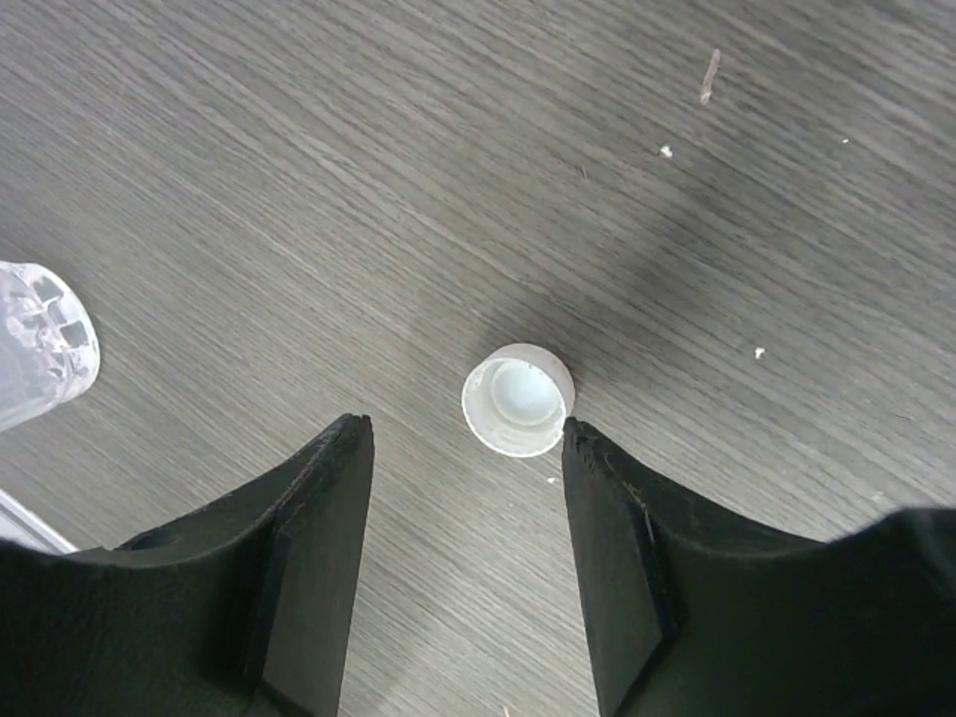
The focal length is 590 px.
The bottle at column 48, row 336 never gets reached by a sideways scan starting at the image centre if the scan goes which way, right or left?
A. right
B. left
-> A
Project the centers of the small white cap at column 519, row 392 and the bottle at column 48, row 336 onto the image's horizontal axis. Which end of the resulting interval, right or left, comes from the small white cap at column 519, row 392?
A. left
B. right
-> B
